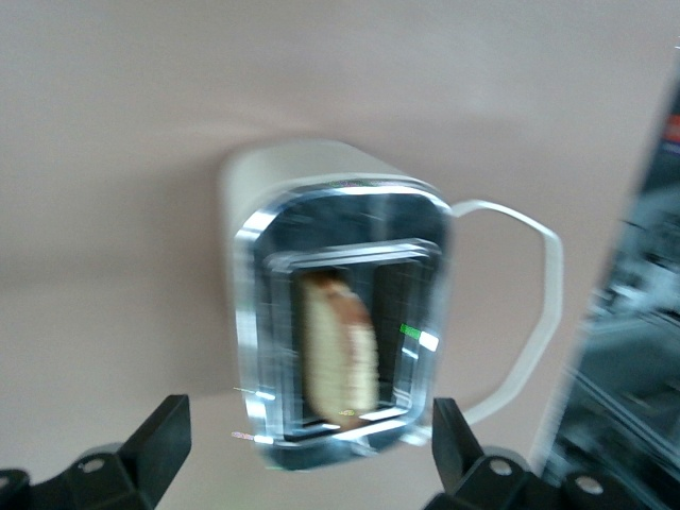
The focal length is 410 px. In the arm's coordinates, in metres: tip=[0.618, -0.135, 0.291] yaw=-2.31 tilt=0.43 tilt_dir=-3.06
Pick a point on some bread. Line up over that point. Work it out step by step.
Bread: at (337, 346)
Spot straight below the gripper: (267, 286)
Offset right in the image ≈ 0.039 m
Offset up in the image ≈ -0.040 m
Image right, in the arm's axes = (cos(yaw), sin(yaw)) = (cos(-2.31), sin(-2.31)) = (-0.674, -0.739)
Image up, in the arm's axes = (-sin(yaw), cos(yaw)) = (0.739, -0.674)
Move = offset right × image right + offset up × image up = 0.039 × (-0.674, -0.739) + (-0.040) × (0.739, -0.674) = (-0.056, -0.002) m
New position = tip + move = (0.618, -0.135) + (-0.056, -0.002) = (0.562, -0.137) m
Length of the move = √((-0.056)² + (-0.002)²) = 0.056 m
Already lined up (within 0.02 m)? 0.056 ≥ 0.02, so no
